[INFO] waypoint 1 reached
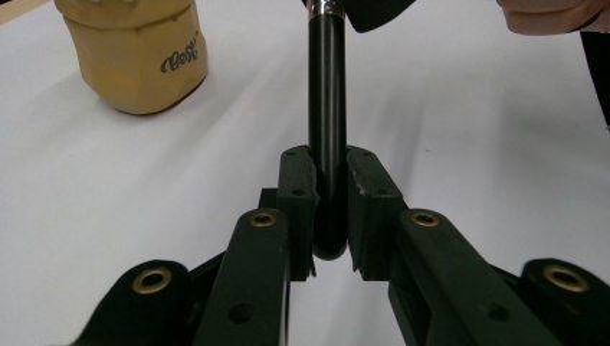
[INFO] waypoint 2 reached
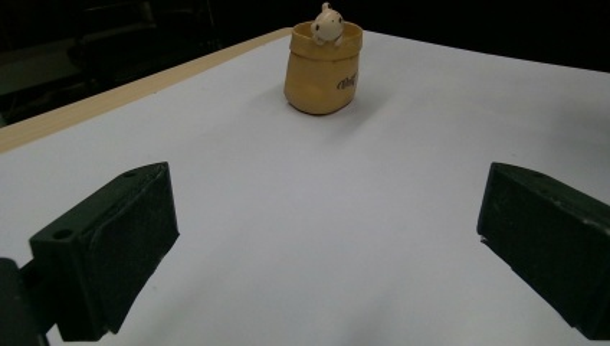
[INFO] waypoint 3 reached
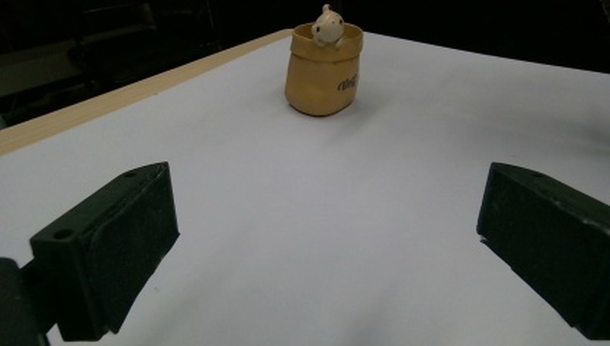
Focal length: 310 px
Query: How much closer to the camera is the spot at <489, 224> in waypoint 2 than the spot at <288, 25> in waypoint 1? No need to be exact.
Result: 9 in
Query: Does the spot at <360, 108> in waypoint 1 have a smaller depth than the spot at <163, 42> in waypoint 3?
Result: Yes
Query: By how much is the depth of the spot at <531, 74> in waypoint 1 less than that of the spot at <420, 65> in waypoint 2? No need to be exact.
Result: 7 in
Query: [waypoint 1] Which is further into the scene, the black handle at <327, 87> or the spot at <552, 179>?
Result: The spot at <552, 179>
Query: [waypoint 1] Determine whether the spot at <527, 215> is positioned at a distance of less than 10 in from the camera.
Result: Yes
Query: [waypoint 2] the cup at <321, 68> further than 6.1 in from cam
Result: Yes
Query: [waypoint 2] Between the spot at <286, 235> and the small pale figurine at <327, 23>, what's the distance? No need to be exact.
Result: 7 in
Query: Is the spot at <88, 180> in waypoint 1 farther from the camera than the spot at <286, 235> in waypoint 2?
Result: No
